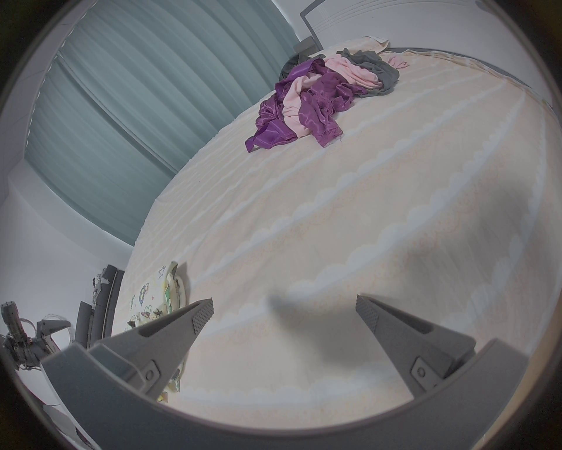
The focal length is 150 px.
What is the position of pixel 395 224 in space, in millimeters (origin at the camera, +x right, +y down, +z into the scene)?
(92, -1, 103)

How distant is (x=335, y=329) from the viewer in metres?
0.091

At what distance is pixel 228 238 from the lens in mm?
209

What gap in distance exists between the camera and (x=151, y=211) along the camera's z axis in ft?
3.275

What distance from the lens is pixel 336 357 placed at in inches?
3.12

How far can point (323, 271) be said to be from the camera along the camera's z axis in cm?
11.9

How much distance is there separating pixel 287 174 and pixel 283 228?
91 millimetres

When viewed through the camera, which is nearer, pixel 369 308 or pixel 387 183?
pixel 369 308

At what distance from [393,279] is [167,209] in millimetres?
774

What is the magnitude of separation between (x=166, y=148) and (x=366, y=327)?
1.785 m

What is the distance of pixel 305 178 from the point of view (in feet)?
0.613

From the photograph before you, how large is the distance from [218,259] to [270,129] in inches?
10.46

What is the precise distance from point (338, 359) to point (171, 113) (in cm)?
172.4

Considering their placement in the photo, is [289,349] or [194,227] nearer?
[289,349]

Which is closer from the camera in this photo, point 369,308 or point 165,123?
point 369,308

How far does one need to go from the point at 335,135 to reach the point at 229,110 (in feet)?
4.574

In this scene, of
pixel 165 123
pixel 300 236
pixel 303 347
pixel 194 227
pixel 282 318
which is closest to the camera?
pixel 303 347

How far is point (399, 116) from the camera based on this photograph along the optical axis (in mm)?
153

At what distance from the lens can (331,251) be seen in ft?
0.405

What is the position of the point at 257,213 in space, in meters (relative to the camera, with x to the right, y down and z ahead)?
(-0.030, -0.016, 0.201)

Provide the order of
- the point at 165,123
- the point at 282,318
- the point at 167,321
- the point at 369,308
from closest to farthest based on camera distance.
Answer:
the point at 167,321 → the point at 369,308 → the point at 282,318 → the point at 165,123

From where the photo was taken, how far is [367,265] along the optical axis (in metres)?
0.102

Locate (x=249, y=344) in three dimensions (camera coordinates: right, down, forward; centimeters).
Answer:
(-2.8, 10.7, 11.4)
